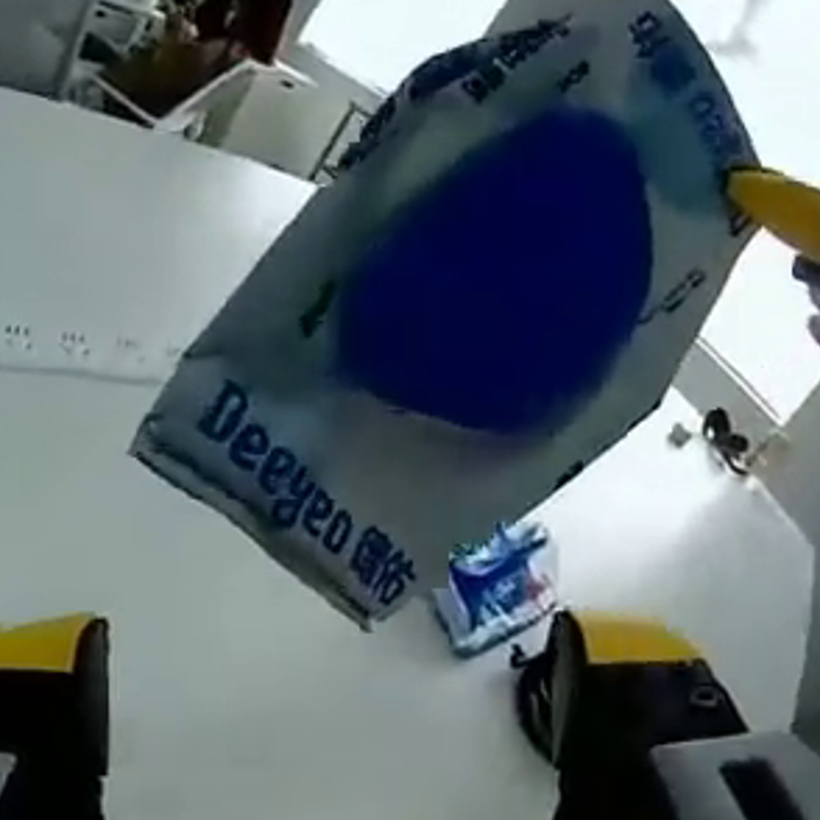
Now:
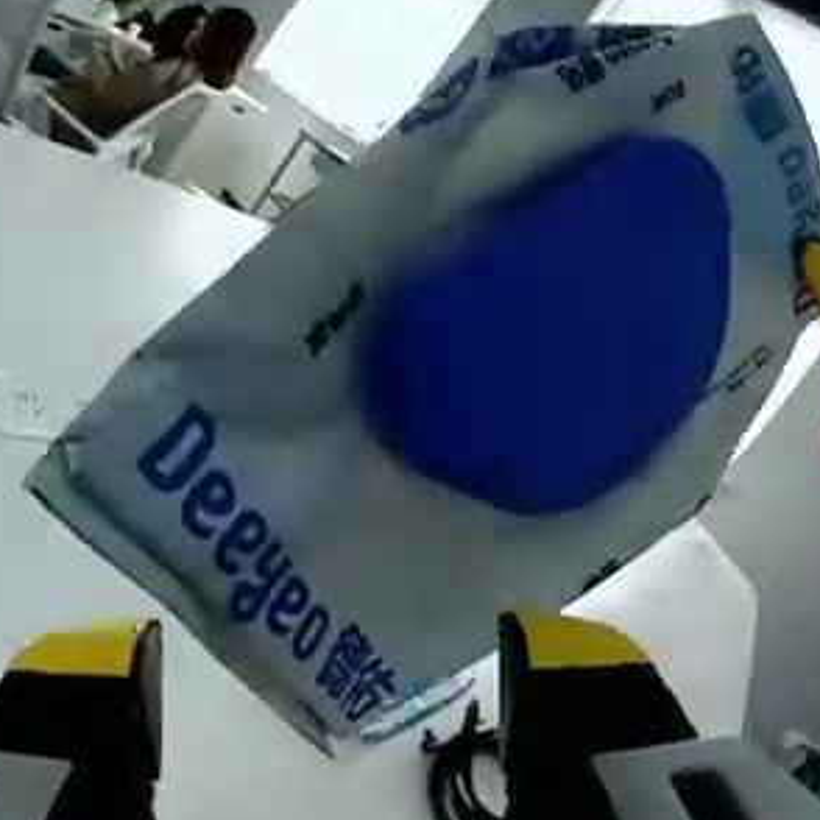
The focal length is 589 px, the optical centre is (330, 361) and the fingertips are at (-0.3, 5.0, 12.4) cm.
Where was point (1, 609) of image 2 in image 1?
[109, 528]
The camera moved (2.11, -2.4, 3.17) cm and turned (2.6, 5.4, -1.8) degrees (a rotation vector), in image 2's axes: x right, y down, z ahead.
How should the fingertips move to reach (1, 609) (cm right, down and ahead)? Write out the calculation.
In image 1: (109, 528)
Lens distortion: too large to triangulate
Estimated depth ≈ 24.1 cm
Right of the camera ≈ -16.4 cm
Down from the camera ≈ 12.3 cm
From the fingertips = (right, down, depth) - fingertips = (-16.4, 12.3, 24.1) - (-0.3, 5.0, 12.4) = (-16.1, 7.3, 11.7) cm
Between the fingers? no
